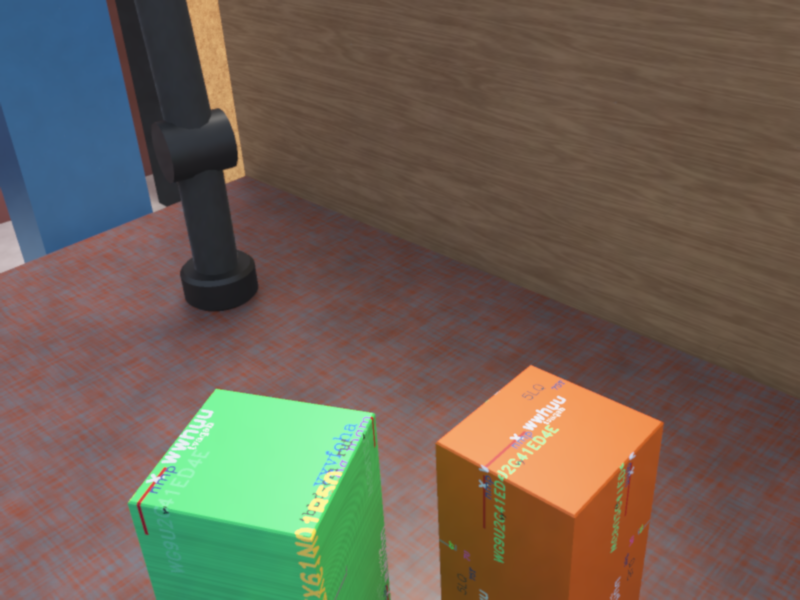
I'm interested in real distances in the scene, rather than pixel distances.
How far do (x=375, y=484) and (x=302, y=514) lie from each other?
6.7 centimetres

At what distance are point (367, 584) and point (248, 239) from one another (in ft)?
2.131

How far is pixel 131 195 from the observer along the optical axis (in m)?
2.100

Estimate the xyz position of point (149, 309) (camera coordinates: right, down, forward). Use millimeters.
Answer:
(-252, 10, 861)

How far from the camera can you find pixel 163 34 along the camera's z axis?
2.414 feet

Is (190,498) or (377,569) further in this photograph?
(377,569)

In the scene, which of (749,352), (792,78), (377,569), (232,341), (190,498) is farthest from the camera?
(232,341)

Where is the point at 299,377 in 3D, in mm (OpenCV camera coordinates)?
(-88, 68, 750)

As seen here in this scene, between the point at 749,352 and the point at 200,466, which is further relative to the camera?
the point at 749,352

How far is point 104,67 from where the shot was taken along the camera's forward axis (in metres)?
1.940

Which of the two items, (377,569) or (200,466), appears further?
(377,569)

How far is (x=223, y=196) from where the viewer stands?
81.5cm

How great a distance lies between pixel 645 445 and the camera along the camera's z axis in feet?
1.193

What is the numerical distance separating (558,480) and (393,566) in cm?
25.3

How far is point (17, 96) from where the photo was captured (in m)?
1.823

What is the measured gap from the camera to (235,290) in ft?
2.763

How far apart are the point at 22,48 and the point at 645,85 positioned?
1532 millimetres

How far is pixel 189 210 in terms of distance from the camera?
0.810m

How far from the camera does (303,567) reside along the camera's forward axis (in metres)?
0.316

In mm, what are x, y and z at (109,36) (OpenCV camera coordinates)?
(-652, -592, 1924)

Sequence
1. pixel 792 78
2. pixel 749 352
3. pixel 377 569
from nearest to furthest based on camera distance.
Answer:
pixel 377 569 → pixel 792 78 → pixel 749 352

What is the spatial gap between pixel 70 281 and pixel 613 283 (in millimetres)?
565

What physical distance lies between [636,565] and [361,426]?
0.518 feet
